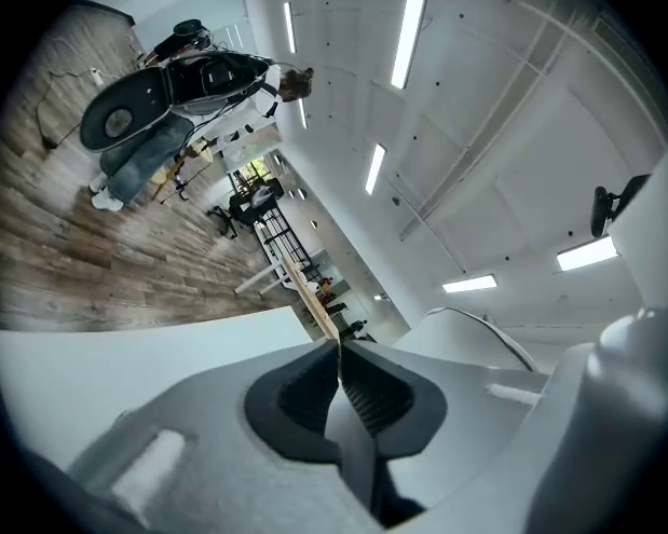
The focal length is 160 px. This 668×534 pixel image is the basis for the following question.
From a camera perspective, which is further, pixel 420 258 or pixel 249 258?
pixel 420 258

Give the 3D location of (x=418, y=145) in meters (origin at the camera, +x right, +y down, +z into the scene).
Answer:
(1.418, -2.060, 2.159)

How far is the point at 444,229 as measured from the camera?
2643 millimetres

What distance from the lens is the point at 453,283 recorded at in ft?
7.632

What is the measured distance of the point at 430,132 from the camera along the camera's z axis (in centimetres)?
180.2

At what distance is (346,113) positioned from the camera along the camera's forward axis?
3054 mm

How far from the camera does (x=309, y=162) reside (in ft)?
15.274

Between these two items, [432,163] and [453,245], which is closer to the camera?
[432,163]

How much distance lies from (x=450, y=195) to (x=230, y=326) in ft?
9.609

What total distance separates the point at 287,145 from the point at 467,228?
5.875 m

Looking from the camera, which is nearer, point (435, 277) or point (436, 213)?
point (436, 213)

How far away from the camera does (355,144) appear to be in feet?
11.785

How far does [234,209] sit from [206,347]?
2.440m

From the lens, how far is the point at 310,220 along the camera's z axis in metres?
5.676

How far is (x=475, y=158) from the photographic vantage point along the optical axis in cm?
136.7

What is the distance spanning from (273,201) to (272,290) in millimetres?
1602

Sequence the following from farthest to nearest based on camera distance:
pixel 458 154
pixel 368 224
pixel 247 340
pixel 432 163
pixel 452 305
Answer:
pixel 368 224 > pixel 452 305 > pixel 432 163 > pixel 458 154 > pixel 247 340

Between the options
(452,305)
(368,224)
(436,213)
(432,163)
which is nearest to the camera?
(432,163)

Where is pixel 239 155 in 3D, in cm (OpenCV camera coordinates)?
(-332.3, -383.8, 451.9)

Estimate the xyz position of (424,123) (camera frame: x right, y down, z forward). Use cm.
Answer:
(137.6, -218.7, 177.3)

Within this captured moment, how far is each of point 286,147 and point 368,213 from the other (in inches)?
147.07

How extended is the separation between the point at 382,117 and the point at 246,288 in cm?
378.5

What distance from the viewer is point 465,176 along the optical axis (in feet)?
5.338
